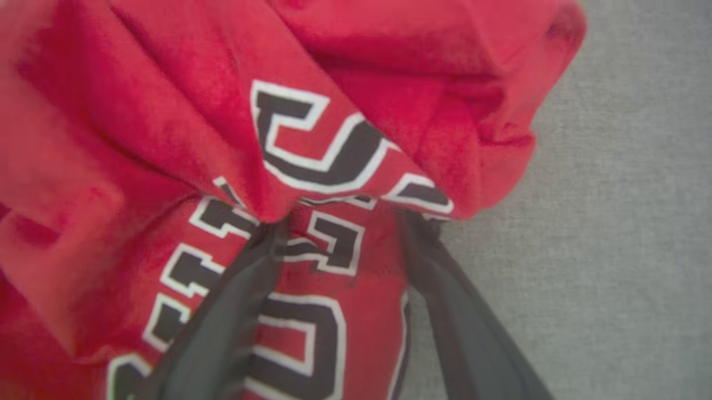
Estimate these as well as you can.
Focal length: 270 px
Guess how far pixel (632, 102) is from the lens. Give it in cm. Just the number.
11.0

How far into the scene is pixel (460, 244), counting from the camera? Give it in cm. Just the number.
10.5

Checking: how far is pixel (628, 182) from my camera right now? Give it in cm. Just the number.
10.5

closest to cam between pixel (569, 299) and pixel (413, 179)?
pixel (413, 179)

